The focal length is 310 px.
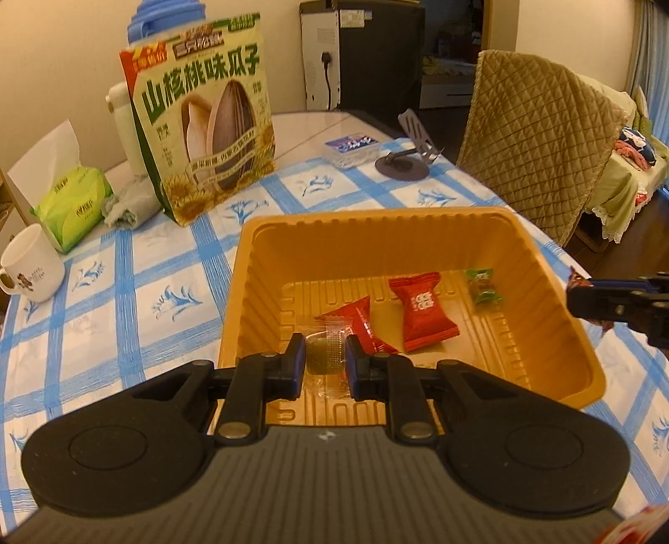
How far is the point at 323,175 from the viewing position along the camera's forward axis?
457 mm

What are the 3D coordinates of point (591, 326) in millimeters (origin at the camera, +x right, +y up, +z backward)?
(293, -69, -247)

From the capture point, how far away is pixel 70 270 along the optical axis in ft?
1.106

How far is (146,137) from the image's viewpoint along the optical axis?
277mm

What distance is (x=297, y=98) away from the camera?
40.88 inches

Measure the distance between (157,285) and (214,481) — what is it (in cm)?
32.1

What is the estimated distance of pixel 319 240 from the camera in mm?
287

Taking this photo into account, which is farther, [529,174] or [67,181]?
[529,174]

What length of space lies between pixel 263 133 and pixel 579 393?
47.0cm

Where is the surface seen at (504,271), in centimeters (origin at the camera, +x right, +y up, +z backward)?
(17.8, -0.7, -27.6)

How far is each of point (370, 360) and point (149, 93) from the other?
0.329m

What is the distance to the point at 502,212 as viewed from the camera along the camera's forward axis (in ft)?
0.919

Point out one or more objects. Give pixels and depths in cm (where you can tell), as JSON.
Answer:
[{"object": "ribbed orange plastic tray", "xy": [556, 318], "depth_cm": 20.4}, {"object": "checked worktop", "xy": [126, 293], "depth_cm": 30.7}, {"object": "small green candy", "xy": [484, 286], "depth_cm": 27.9}, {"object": "clear-wrapped sweet", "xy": [324, 356]}]

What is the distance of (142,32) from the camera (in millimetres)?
262

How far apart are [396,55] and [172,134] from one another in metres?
0.750

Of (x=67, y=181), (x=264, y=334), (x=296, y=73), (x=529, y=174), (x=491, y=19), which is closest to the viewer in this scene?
(x=264, y=334)

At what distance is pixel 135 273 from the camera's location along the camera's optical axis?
32.9 cm

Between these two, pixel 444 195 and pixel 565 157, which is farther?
pixel 565 157
